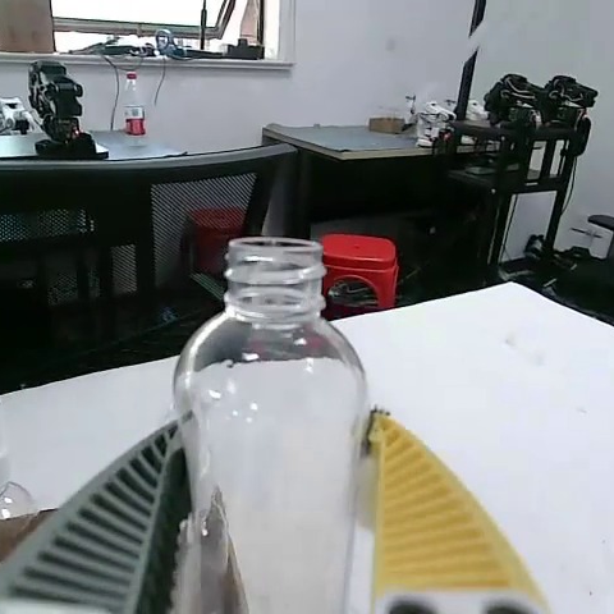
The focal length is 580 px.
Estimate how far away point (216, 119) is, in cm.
219.9
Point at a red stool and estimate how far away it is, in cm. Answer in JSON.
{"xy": [360, 262], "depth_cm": 168.5}
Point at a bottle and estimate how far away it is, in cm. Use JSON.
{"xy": [269, 380], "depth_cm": 11.1}
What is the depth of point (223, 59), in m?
2.14
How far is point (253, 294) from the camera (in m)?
0.11
